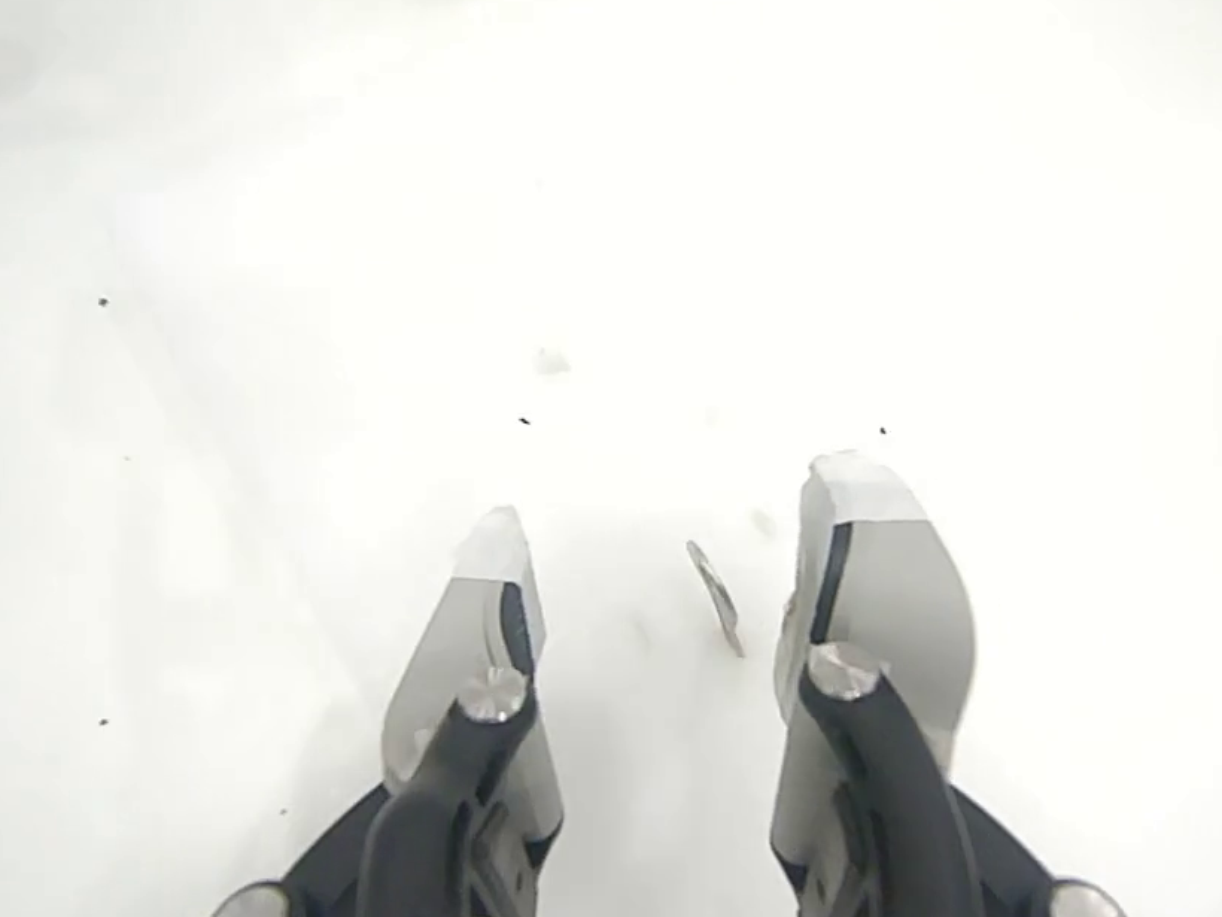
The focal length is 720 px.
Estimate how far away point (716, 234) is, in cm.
19.6
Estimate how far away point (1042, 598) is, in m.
0.183
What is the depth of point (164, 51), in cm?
18.9
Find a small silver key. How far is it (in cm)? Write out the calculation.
Location: (717, 595)
Endpoints: (694, 540), (744, 653)
Apparent span = sqrt((744 - 694)^2 + (653 - 540)^2) = 124 px
Actual span ≈ 3.0 cm
Distance from the camera = focal length * actual span / apparent span = 720 * 3.0 / 124 = 17.4 cm
